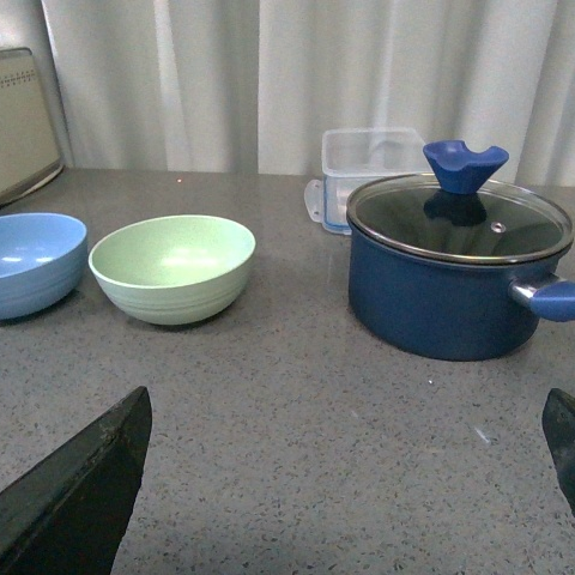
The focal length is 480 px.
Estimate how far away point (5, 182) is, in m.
0.614
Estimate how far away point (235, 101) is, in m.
0.719
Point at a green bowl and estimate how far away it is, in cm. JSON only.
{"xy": [171, 270], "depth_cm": 44.1}
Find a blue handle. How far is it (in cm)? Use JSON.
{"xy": [461, 170], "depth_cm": 33.7}
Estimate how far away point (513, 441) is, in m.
0.286
